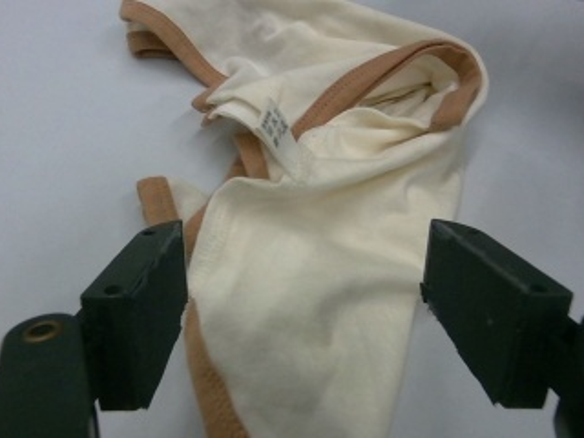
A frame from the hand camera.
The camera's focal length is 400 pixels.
the white label at [272, 125] / the cloth at [327, 227] distance	4 cm.
distant one of the point at [418, 367], the point at [303, 72]	The point at [303, 72].
the white label at [272, 125] depth value	15 cm.
the point at [108, 110] depth (from camera)	20 cm.
the cloth at [327, 227] z-depth	15 cm.
